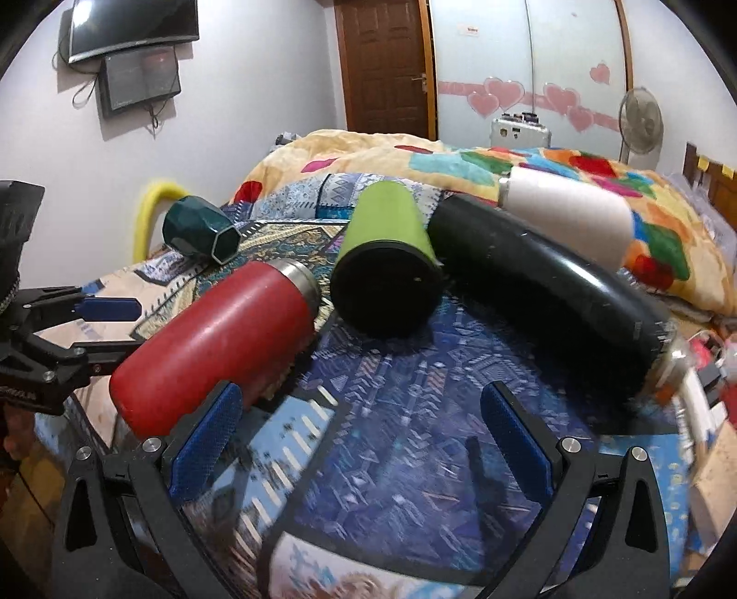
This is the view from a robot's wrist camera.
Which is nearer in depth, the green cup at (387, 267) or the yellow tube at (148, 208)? That would be the green cup.
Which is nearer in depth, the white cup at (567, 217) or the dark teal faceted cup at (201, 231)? That would be the white cup.
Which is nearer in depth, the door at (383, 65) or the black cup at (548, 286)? That would be the black cup.
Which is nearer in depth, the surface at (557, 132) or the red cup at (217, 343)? That would be the red cup at (217, 343).
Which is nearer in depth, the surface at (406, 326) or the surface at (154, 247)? That would be the surface at (406, 326).
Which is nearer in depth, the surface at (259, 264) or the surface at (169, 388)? That would be the surface at (169, 388).
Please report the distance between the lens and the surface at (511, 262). 15.3 centimetres or so.
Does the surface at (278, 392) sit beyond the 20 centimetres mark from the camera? no
